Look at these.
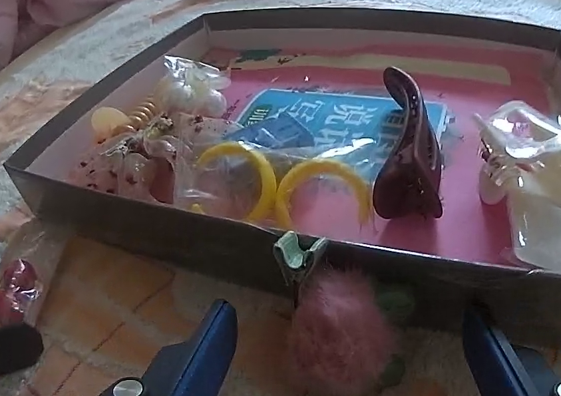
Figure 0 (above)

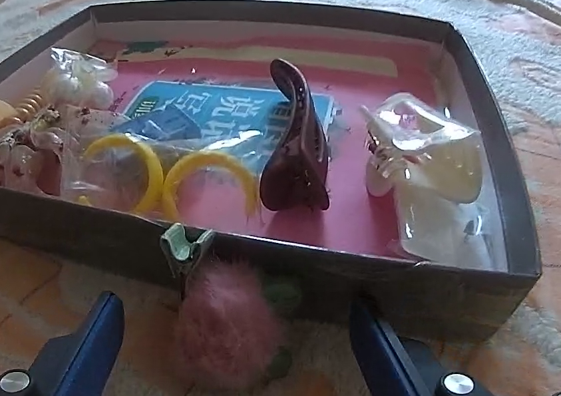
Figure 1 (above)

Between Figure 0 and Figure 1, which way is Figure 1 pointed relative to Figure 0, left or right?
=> Right.
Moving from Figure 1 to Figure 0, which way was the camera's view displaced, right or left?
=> Left.
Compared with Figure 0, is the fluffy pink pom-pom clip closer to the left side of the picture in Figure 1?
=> Yes.
